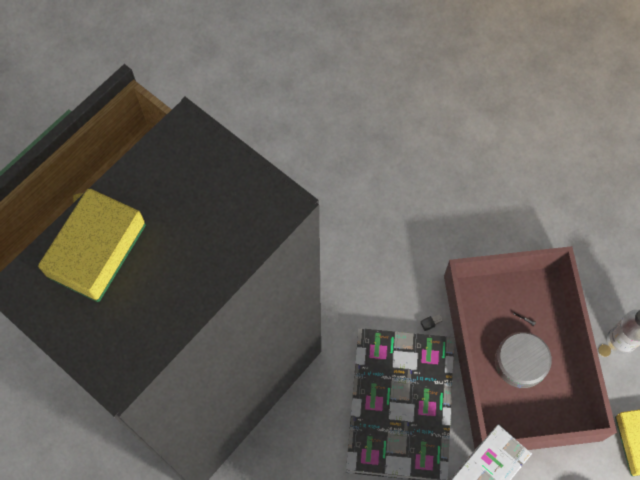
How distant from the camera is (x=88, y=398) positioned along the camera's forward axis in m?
1.44

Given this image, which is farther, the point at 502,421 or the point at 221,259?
the point at 502,421

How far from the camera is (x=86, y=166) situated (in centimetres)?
105.1

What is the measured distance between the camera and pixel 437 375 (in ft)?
4.66

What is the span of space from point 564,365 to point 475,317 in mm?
160

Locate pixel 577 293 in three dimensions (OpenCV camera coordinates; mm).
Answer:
(407, 85, 1431)

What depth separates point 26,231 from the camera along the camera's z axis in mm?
1036

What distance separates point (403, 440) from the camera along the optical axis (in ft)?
4.53

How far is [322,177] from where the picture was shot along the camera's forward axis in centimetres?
158.9

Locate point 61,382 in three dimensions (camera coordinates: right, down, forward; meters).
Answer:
(-0.414, 0.228, 1.452)

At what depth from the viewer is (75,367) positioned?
2.867 ft

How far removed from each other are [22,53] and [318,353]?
801 millimetres

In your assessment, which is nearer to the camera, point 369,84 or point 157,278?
point 157,278

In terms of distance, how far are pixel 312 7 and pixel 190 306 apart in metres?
0.98

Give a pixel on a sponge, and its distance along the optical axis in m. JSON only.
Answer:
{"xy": [92, 245], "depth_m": 0.886}

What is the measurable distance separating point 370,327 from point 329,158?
31.8 centimetres

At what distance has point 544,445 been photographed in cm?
138.0

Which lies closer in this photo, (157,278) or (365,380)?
(157,278)
